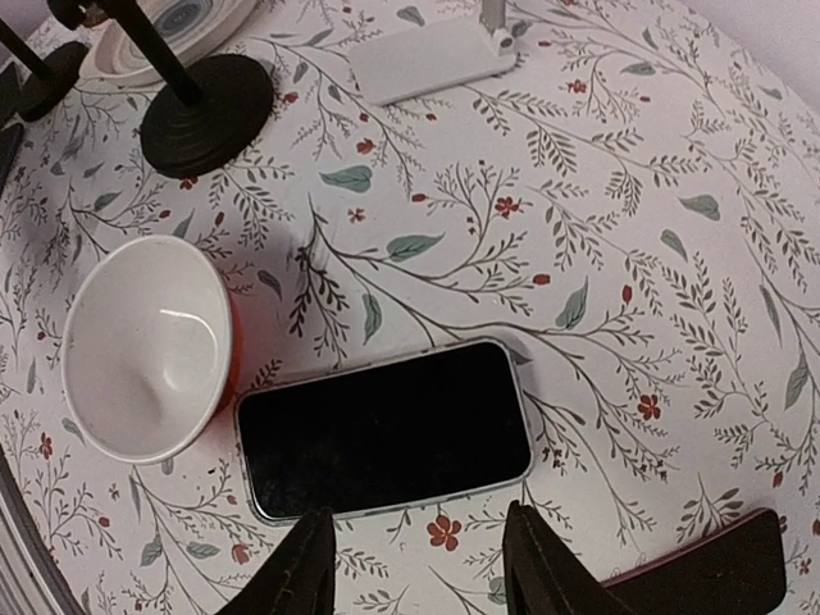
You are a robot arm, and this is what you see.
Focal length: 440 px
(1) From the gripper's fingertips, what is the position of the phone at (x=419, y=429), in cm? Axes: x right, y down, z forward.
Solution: (0.3, 0.8, 11.3)
